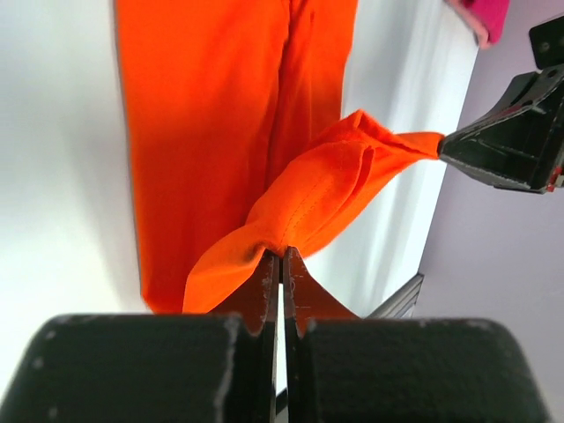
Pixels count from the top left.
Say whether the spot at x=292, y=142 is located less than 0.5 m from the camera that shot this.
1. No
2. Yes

2.

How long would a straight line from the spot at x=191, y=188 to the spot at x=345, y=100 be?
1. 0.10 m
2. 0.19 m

2.

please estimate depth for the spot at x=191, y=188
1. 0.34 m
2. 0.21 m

2.

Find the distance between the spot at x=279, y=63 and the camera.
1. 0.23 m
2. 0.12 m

1.

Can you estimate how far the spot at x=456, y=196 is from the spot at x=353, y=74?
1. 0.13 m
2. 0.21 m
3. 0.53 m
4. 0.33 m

3.

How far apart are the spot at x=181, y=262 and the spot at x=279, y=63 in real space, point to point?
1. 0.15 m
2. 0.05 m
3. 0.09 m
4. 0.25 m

1.

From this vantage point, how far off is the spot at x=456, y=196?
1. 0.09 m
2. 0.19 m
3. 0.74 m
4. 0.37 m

3.

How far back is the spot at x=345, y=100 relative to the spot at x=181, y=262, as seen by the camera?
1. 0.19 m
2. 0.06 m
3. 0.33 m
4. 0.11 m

4.

